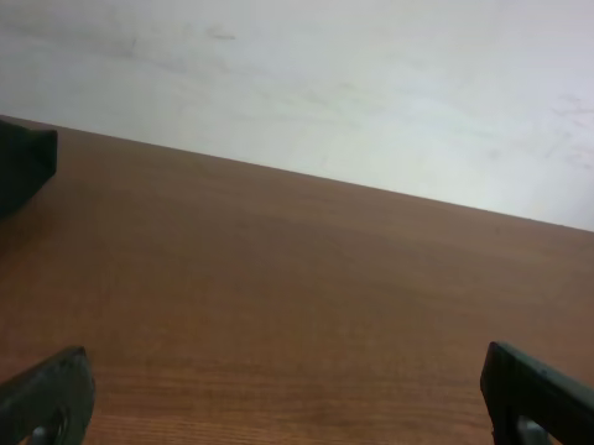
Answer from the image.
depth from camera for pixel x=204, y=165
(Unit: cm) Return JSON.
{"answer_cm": 57.8}
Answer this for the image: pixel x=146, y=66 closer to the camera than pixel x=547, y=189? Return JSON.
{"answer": true}
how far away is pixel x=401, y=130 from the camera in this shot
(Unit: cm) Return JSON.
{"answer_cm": 61.5}
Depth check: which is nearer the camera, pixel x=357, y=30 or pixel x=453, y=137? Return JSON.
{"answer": "pixel x=357, y=30"}
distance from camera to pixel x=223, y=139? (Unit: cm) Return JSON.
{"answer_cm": 60.4}
